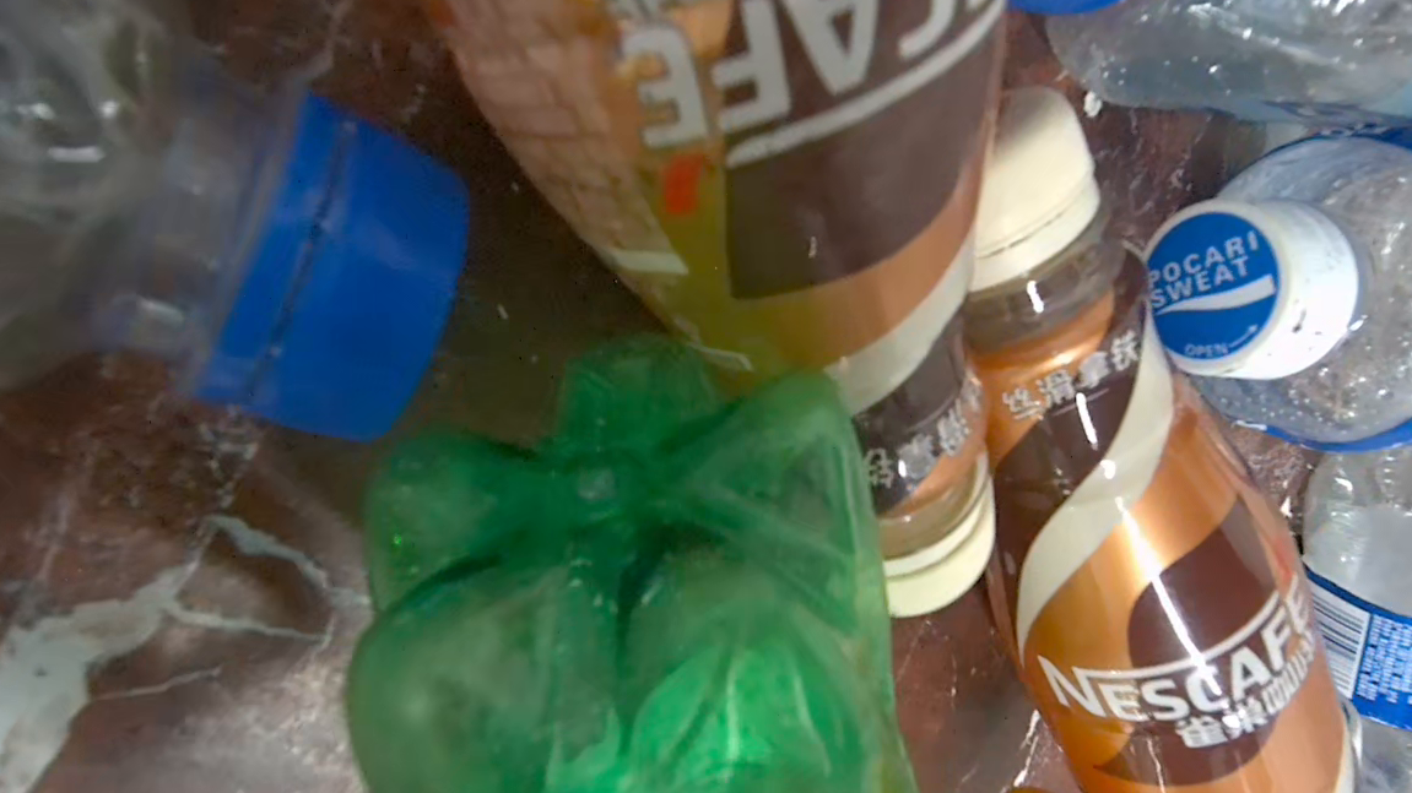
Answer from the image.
Getting the blue cap at pixel column 323, row 351 to the green bottle at pixel column 617, row 699 means moving it which way on screen, right or left?
A) left
B) right

B

Given the green bottle at pixel column 617, row 699, is the blue cap at pixel column 323, row 351 down or up from it in the picture?
A) up
B) down

A

